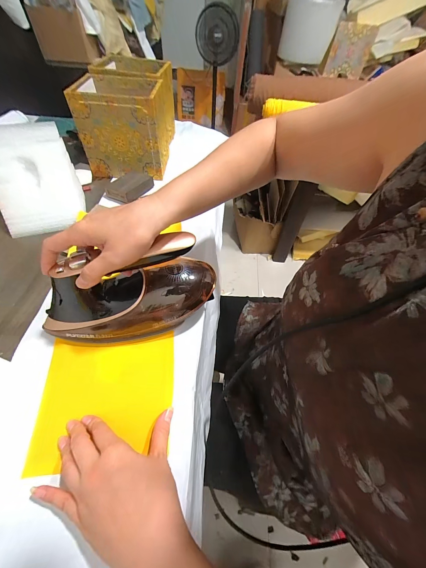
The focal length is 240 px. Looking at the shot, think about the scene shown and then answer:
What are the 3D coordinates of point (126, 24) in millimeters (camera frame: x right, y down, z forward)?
(-430, -1290, 1169)

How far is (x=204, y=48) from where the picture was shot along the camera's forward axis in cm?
179.5

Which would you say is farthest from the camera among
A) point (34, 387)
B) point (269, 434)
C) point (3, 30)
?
point (3, 30)

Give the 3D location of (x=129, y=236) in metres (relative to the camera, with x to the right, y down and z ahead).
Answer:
(-0.087, -0.050, 0.245)

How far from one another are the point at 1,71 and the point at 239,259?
129.9 cm

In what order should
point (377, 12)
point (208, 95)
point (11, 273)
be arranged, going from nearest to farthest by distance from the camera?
point (11, 273) → point (377, 12) → point (208, 95)

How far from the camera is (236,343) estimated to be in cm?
48.3

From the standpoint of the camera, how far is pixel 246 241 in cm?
138.7

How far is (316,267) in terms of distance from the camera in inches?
8.78

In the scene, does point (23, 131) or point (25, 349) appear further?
point (23, 131)

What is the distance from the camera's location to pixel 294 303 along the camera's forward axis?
253 millimetres

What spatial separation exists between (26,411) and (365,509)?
0.374 m

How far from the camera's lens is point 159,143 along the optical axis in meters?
0.562

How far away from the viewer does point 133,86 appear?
0.580m

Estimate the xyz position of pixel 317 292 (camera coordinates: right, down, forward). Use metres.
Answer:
(0.100, 0.008, 0.226)

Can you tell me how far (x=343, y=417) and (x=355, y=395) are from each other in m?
0.024

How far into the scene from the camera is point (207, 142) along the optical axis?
3.136 feet

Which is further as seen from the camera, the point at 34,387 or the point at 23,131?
the point at 23,131

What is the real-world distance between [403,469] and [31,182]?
0.658 metres

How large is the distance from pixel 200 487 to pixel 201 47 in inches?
103.86

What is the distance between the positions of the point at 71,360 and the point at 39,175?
383 millimetres

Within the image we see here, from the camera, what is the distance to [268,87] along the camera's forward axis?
0.933 metres

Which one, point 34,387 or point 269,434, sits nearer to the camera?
point 34,387
